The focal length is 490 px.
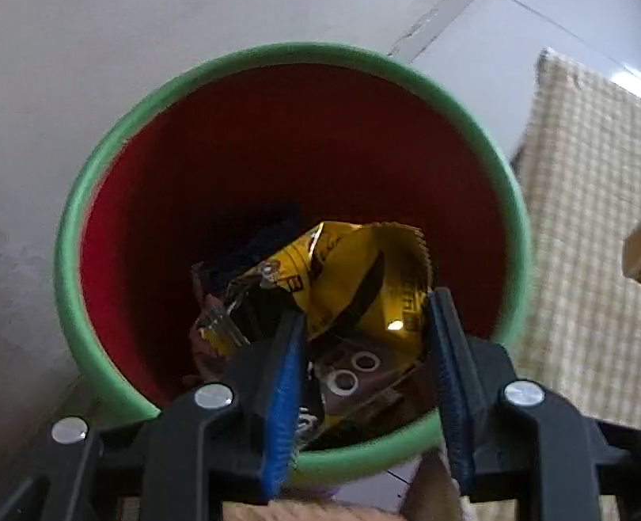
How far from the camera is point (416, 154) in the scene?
29.8 cm

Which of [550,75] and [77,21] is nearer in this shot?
[77,21]

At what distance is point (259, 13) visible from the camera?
43.0 centimetres

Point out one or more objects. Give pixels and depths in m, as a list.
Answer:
- yellow wrapper (368,271): 0.111 m

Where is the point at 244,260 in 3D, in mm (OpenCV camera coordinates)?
(-62, 0, 399)

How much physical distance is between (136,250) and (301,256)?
0.711 feet

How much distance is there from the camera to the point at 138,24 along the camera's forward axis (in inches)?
12.27

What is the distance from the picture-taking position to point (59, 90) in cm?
28.9

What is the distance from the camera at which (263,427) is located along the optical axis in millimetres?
79

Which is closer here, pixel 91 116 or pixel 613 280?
pixel 613 280

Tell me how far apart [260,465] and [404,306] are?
0.052 metres

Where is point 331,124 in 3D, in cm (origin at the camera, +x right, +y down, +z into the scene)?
(0.7, -9.0, 31.6)

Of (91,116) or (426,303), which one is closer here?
(426,303)

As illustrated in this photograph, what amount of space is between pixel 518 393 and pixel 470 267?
207 millimetres

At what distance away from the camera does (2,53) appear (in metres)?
0.228

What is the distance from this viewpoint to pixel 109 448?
0.079m

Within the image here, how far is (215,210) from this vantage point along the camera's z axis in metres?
0.370

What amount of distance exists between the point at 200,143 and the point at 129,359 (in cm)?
14.7
